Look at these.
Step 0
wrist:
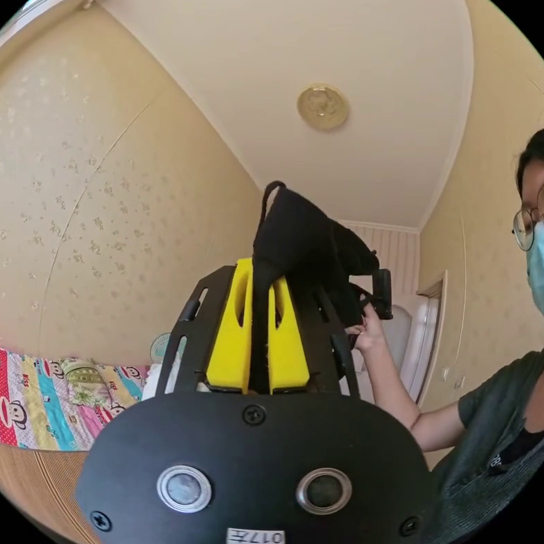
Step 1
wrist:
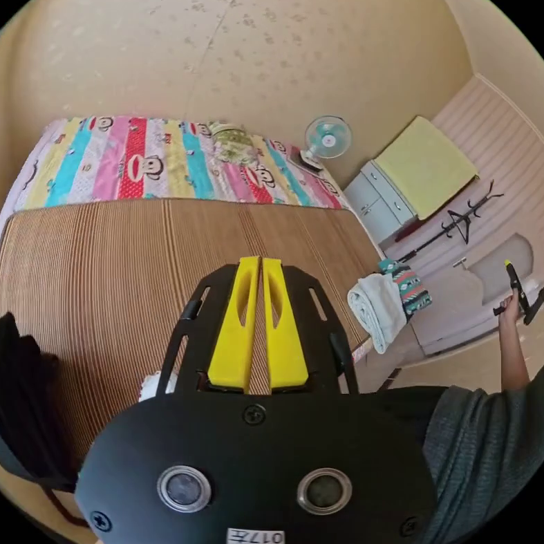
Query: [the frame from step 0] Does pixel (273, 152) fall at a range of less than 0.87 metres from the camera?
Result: No.
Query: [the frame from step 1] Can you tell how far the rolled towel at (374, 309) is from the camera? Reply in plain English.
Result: Depth: 0.78 metres.
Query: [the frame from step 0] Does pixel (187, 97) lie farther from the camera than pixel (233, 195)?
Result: No.
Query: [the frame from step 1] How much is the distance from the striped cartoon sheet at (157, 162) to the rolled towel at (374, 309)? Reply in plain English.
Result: Roughly 1.19 metres.
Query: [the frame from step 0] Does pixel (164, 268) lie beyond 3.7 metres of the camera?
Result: No.
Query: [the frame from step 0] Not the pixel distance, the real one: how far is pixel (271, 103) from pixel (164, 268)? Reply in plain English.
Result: Roughly 1.80 metres.
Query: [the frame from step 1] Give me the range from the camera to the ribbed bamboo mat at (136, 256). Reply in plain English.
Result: Approximately 0.51 metres.
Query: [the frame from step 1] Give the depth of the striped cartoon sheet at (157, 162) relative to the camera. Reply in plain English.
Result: Its depth is about 0.72 metres.
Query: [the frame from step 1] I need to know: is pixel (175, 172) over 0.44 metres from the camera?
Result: Yes.
